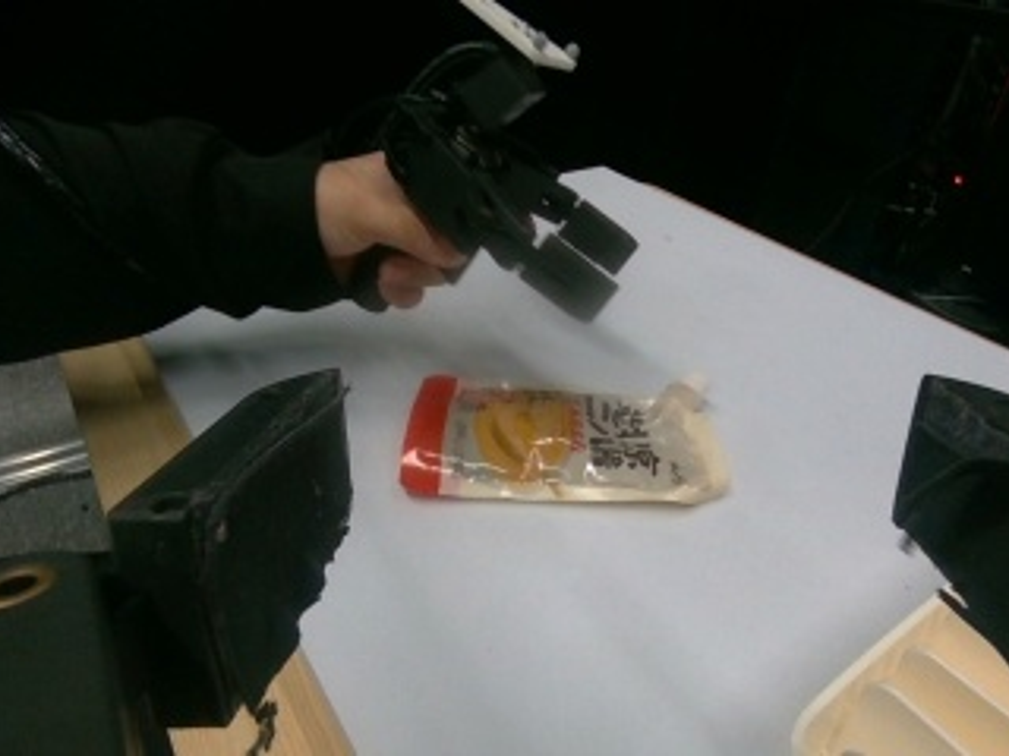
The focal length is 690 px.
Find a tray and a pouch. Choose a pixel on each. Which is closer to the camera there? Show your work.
Tray: at (868, 710), depth ≈ 22.3 cm
Pouch: at (565, 442), depth ≈ 34.9 cm
Comparison: 22.3 < 34.9
Answer: tray
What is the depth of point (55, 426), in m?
1.220
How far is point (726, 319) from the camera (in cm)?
50.2
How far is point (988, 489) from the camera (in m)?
0.076
